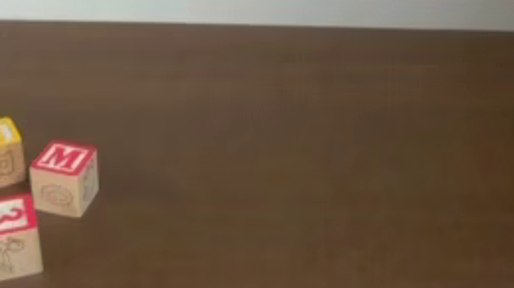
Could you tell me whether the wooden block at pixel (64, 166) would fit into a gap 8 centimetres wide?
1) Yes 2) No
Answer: 1
